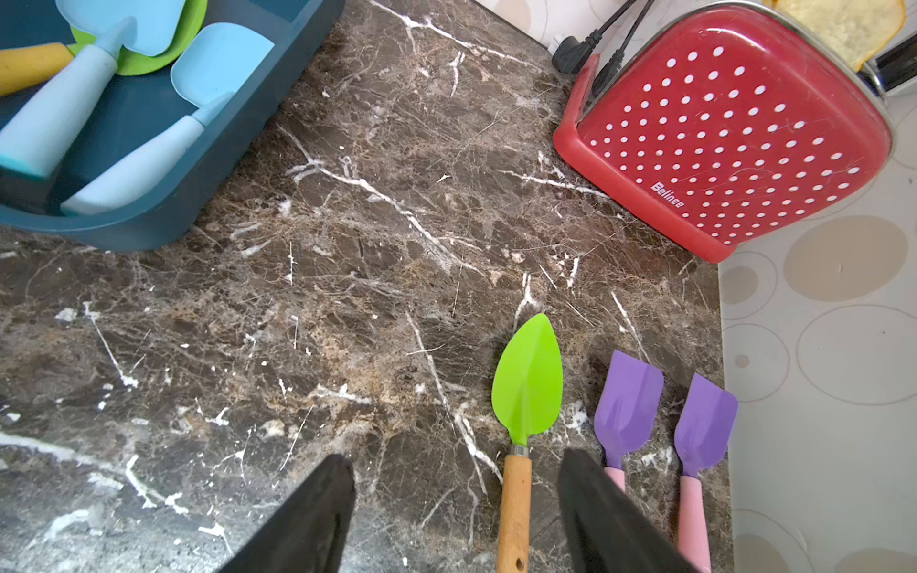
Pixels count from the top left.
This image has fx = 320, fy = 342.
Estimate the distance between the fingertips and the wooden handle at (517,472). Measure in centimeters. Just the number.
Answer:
19.2
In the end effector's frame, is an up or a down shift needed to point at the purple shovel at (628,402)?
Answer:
down
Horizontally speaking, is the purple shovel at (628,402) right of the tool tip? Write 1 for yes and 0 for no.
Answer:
1
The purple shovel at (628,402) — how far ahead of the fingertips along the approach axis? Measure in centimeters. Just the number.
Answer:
17.1
